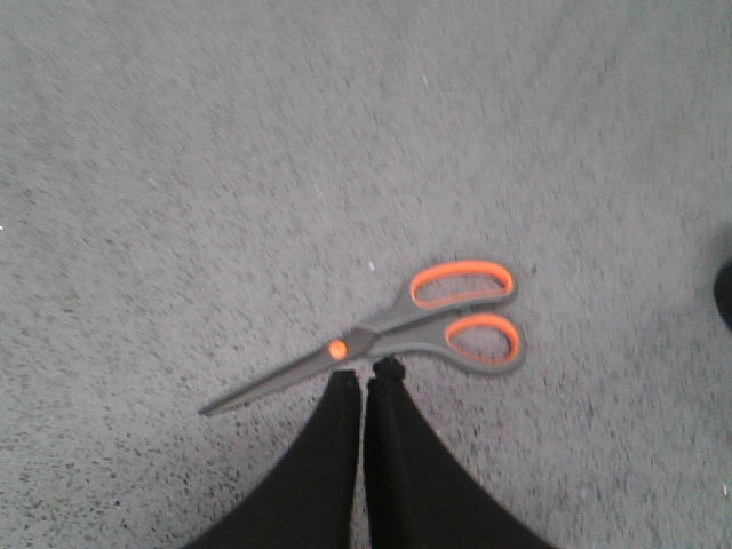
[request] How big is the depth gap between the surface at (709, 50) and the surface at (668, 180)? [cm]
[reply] About 8.8 centimetres
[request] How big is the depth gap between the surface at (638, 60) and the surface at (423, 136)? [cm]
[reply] About 7.0 centimetres
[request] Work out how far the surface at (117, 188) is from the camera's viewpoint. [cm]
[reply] About 37.7 centimetres
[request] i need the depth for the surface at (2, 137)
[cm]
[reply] About 39.1 centimetres
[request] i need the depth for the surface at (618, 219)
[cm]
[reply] About 40.0 centimetres
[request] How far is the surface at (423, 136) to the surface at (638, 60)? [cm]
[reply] About 22.1 centimetres
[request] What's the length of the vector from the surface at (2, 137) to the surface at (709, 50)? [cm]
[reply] About 58.0 centimetres
